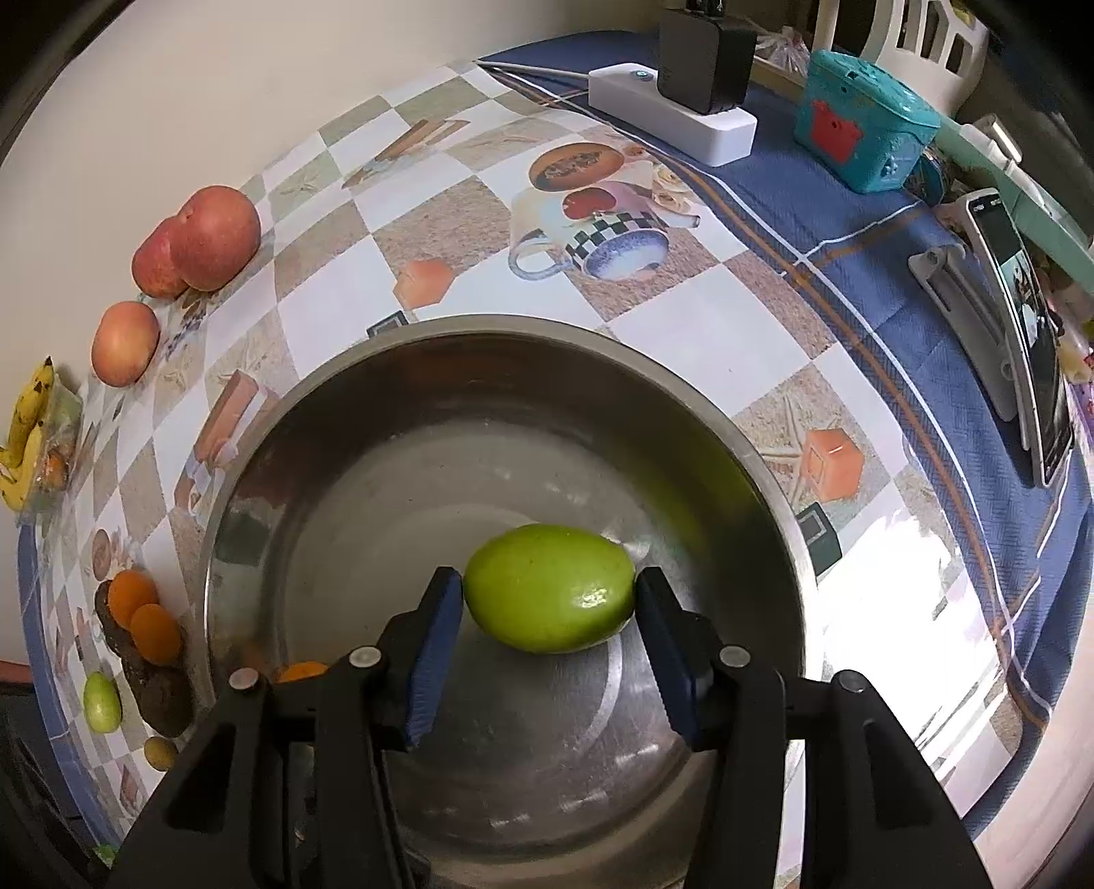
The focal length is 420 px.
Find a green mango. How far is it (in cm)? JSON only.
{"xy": [550, 597], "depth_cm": 10.5}
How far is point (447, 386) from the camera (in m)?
0.15
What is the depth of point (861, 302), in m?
0.15
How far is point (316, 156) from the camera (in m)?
0.24
